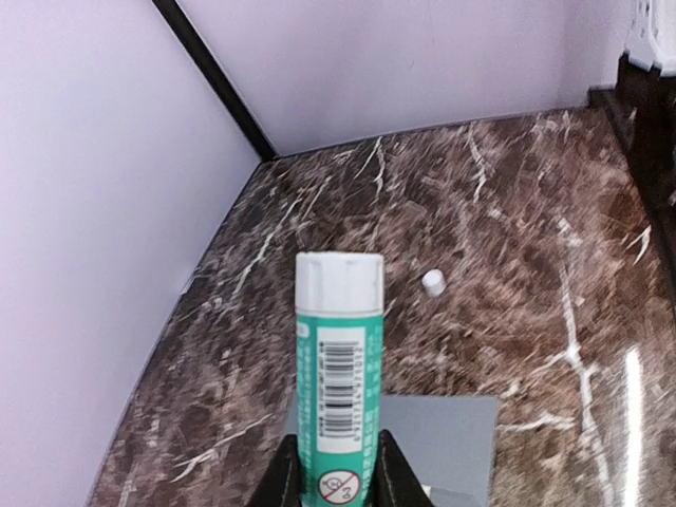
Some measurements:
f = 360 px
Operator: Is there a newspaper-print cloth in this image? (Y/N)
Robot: N
